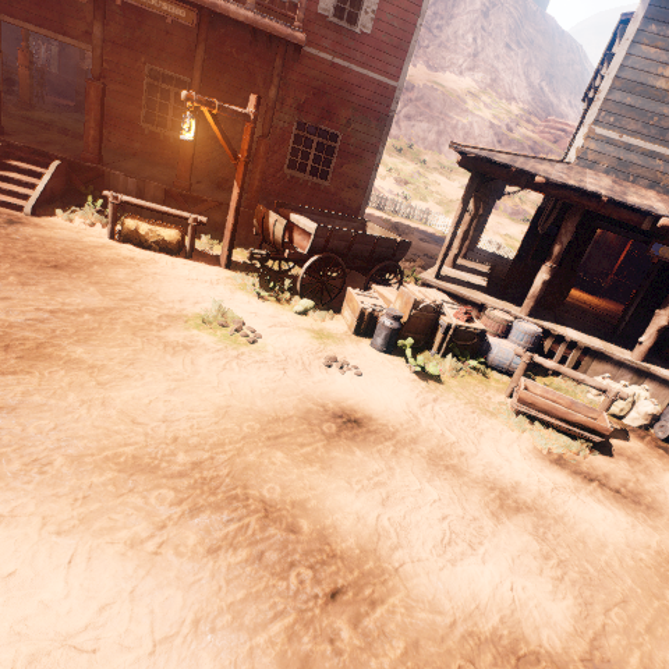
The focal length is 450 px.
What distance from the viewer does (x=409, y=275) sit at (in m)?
13.9

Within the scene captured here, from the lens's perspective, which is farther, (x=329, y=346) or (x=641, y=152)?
(x=641, y=152)

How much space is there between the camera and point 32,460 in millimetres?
3904

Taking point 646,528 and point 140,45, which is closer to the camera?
point 646,528

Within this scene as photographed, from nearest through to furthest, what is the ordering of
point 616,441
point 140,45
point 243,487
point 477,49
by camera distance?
point 243,487 → point 616,441 → point 140,45 → point 477,49

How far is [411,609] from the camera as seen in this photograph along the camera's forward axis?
3499 mm

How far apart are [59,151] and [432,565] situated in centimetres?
1182

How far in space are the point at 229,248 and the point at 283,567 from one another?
7.45 meters

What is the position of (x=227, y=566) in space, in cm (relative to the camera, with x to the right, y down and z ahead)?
(-83, 182, 344)

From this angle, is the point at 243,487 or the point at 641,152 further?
the point at 641,152

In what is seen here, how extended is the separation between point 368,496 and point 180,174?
9434 millimetres

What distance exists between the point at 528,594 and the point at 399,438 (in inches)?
91.5

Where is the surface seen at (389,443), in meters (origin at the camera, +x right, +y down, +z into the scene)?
(0.71, 1.40, 5.56)

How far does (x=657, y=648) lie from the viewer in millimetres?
3745

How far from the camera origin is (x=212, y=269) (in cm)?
968

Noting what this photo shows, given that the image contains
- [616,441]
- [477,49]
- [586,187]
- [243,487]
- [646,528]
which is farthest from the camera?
[477,49]

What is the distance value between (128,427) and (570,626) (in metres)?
4.59

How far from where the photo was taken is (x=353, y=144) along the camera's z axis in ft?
45.3

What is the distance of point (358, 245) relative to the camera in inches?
375

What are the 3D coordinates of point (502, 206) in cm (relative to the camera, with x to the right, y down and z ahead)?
(1423, -1064, 3753)

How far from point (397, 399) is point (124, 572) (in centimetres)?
436

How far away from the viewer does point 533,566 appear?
14.0ft

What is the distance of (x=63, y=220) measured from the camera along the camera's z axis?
9.74 metres
